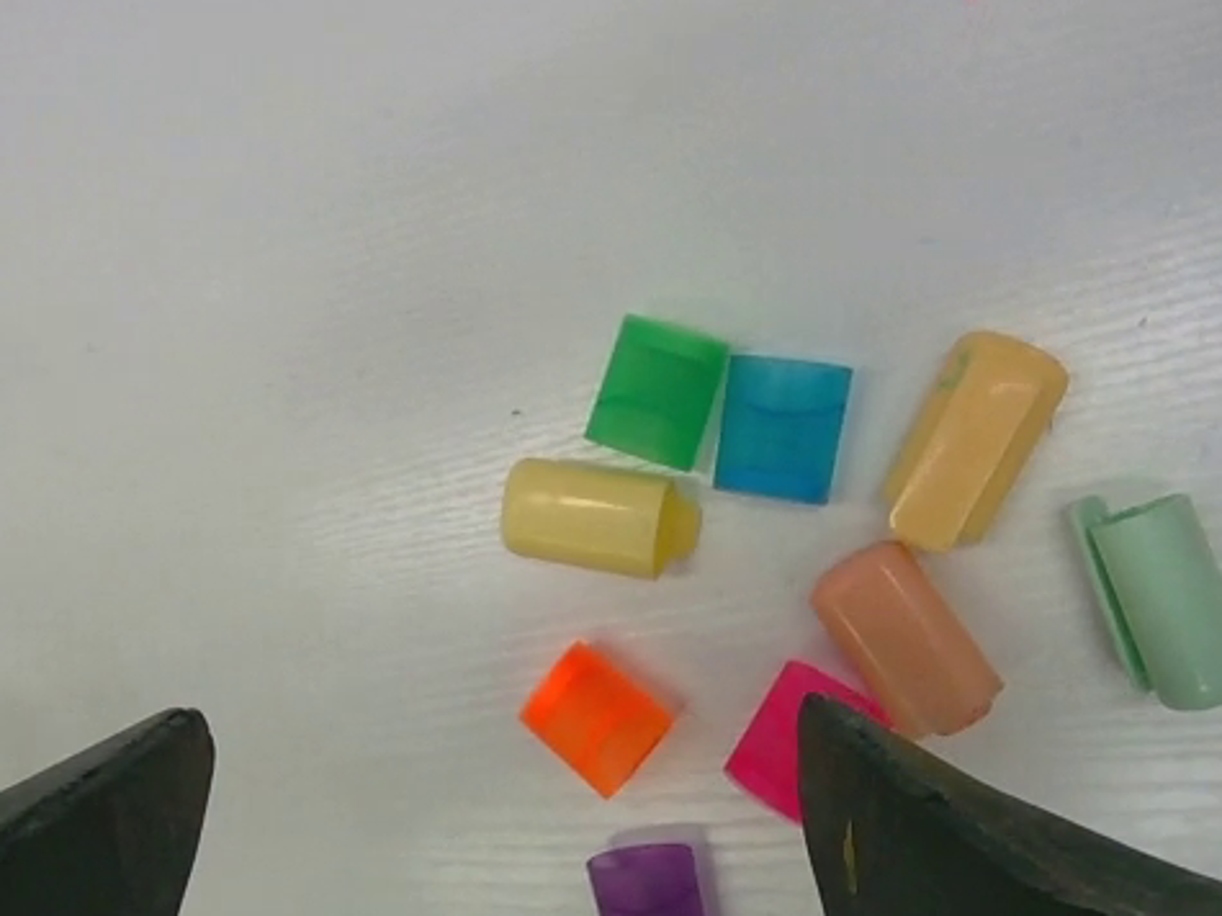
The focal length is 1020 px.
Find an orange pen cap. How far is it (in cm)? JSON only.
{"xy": [881, 608], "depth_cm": 21.2}
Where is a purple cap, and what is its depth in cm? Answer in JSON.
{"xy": [647, 891], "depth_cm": 24.4}
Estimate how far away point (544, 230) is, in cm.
24.7
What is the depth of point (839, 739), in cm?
12.7
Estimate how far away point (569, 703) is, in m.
0.249
